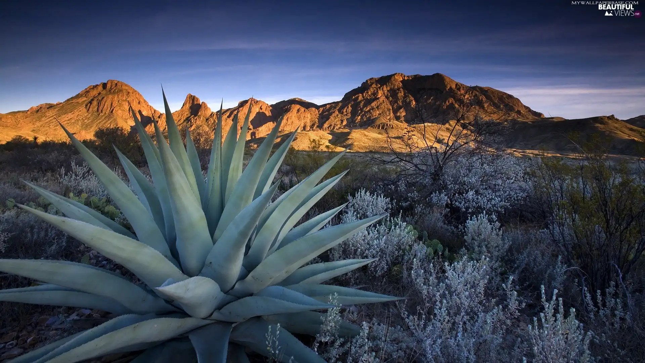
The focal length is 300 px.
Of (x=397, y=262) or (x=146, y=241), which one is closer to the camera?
(x=146, y=241)

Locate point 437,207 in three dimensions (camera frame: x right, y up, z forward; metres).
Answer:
(2.16, -0.49, 5.68)

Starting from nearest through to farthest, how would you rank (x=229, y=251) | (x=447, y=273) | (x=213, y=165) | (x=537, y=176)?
1. (x=229, y=251)
2. (x=213, y=165)
3. (x=447, y=273)
4. (x=537, y=176)

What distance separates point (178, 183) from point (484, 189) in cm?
614

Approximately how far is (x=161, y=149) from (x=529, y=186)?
6.55 metres

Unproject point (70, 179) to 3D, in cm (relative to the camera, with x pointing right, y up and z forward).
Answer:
(-532, 3, 640)

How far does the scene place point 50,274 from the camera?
1.25 metres

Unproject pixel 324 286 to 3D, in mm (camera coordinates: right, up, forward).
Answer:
(10, -670, 1939)

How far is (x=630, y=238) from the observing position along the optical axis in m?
3.03

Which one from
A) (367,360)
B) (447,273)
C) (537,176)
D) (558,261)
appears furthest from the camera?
(537,176)

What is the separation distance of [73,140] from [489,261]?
378 centimetres

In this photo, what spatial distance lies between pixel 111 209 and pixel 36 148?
47.8 ft

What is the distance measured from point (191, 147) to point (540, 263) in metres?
3.81

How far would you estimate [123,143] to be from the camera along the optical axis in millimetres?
14320

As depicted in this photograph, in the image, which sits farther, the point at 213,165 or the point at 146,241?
the point at 213,165

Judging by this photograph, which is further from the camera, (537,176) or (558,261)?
(537,176)

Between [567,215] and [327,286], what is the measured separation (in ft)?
11.6

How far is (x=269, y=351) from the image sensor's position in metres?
1.59

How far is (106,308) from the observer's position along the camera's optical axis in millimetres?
1653

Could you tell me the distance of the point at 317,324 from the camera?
1874 millimetres

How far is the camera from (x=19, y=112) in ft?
177

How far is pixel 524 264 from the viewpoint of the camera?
339 cm

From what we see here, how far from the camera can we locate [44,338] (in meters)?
2.13
